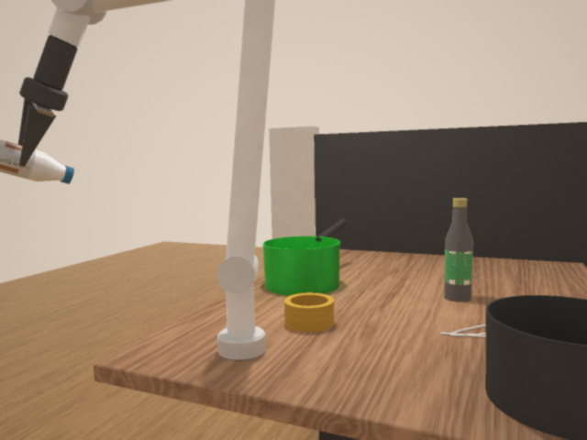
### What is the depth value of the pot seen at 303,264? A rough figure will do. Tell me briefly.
Roughly 44 inches from the viewpoint.

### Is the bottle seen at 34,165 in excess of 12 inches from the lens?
yes

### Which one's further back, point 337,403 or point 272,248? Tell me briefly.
I'd go with point 272,248.

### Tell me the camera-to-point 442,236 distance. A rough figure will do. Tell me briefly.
Somewhere near 61 inches.

